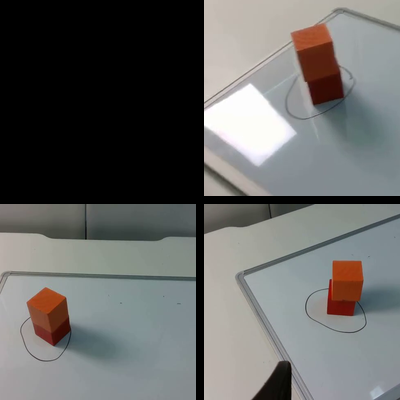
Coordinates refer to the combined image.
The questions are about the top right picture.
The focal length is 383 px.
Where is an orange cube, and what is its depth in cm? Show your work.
Position in the image: (313, 47)
Edge pixels: (308, 28), (329, 101)
Apparent size = sqrt((329 - 308)^2 + (101 - 28)^2) = 76 px
Actual size ≈ 10.8 cm
Depth = focal length * actual size / apparent size = 383 * 10.8 / 76 = 54.4 cm
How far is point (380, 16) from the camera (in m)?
0.73
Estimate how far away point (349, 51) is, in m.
0.66
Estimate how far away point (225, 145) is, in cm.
53.7
